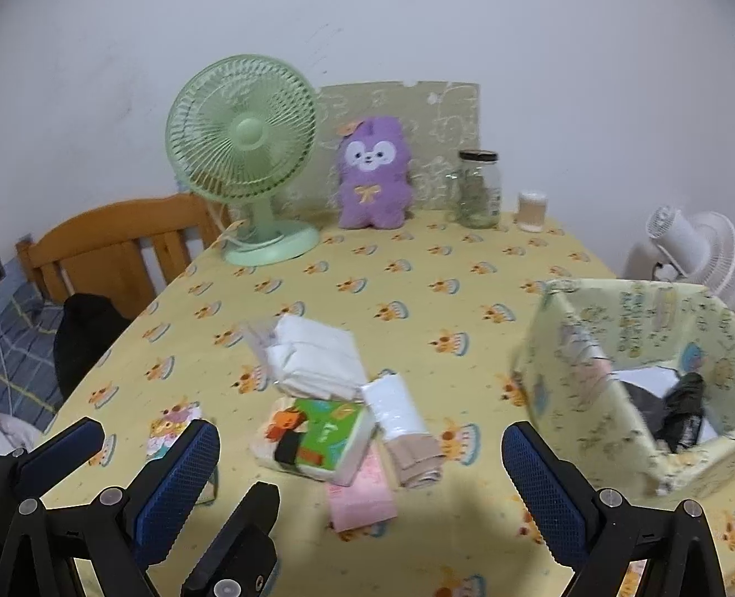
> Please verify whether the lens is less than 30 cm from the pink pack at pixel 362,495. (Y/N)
Y
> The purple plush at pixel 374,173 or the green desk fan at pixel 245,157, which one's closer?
the green desk fan
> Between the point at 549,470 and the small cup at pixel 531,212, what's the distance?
59.4 cm
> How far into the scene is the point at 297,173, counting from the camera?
48.3 cm
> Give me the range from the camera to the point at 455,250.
51.4 cm
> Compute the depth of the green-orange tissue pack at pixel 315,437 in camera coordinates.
19.8 cm
